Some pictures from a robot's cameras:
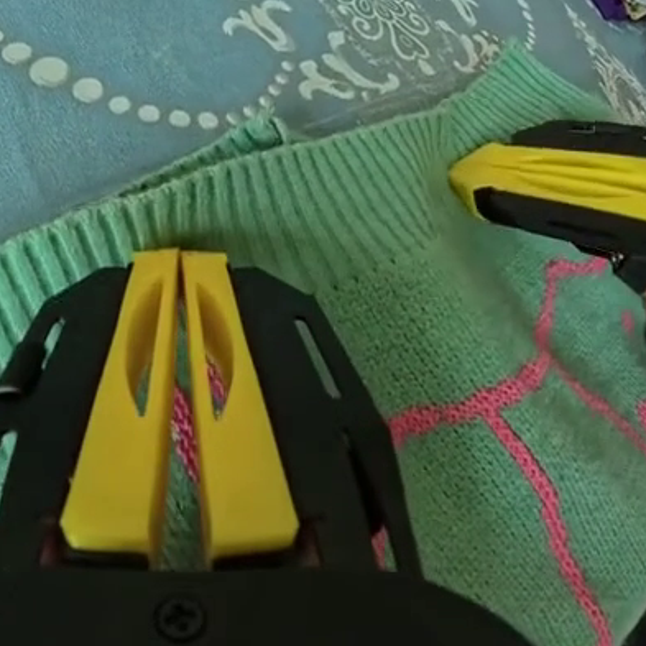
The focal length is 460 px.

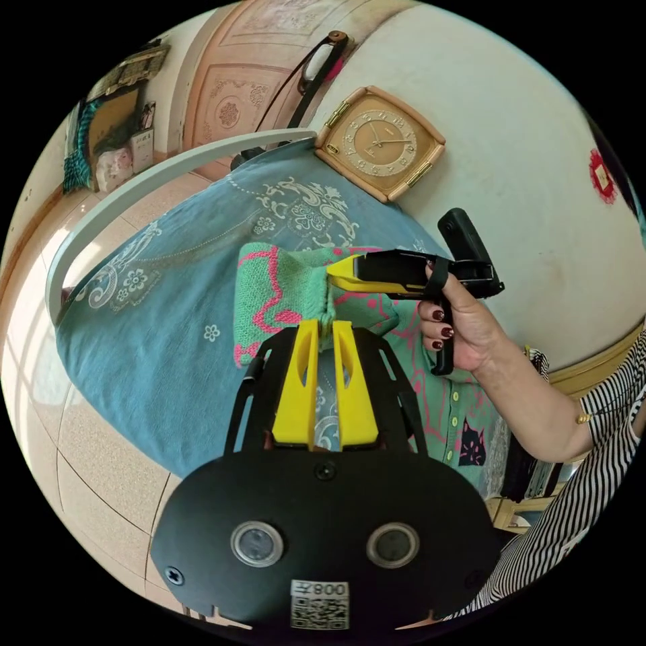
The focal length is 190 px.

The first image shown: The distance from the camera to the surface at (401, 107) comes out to 12.8 inches.
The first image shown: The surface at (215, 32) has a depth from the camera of 10.3 inches.
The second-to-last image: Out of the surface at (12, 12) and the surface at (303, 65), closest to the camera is the surface at (12, 12).
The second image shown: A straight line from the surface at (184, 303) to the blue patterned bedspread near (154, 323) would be 2.4 inches long.
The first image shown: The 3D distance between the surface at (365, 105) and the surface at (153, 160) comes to 6.4 inches.
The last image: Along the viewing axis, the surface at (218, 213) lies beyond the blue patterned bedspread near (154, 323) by 4.2 inches.
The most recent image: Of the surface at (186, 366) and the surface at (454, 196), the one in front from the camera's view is the surface at (186, 366).
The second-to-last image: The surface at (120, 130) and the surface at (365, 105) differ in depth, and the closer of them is the surface at (120, 130).
